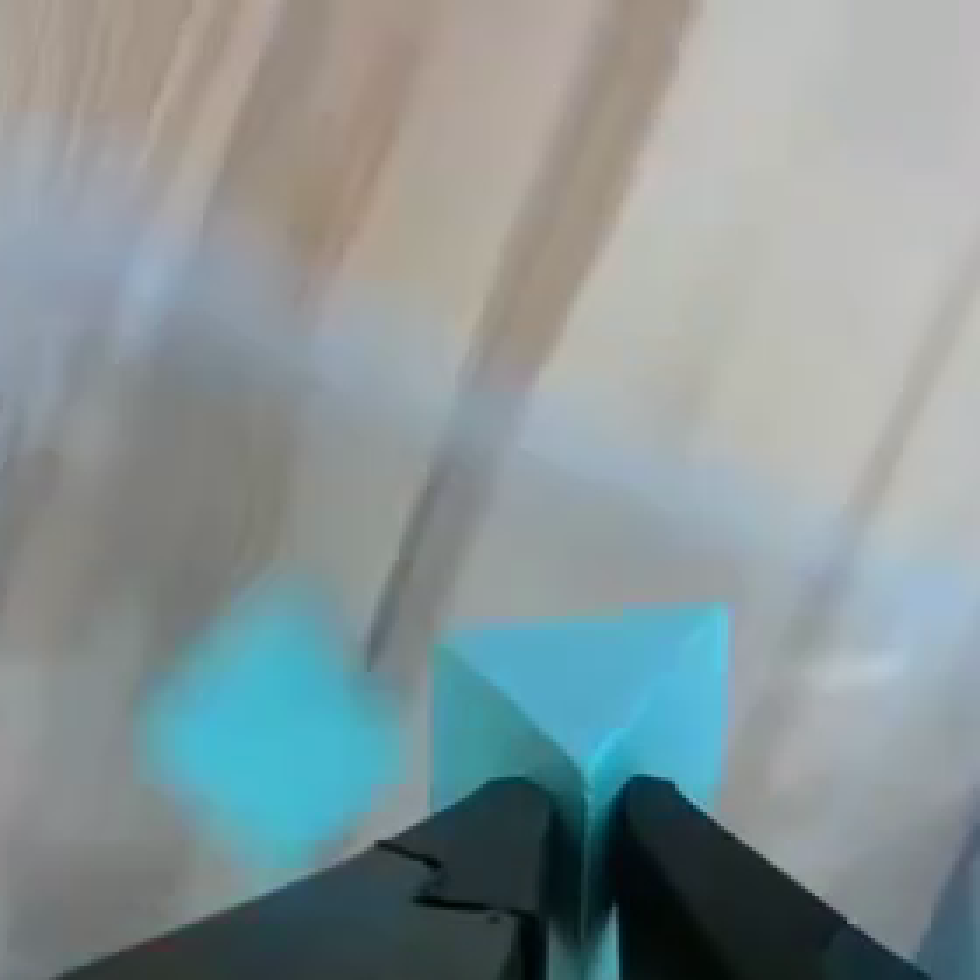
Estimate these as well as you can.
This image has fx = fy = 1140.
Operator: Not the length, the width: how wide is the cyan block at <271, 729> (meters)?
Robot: 0.045
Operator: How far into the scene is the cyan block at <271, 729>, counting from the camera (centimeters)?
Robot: 21.3
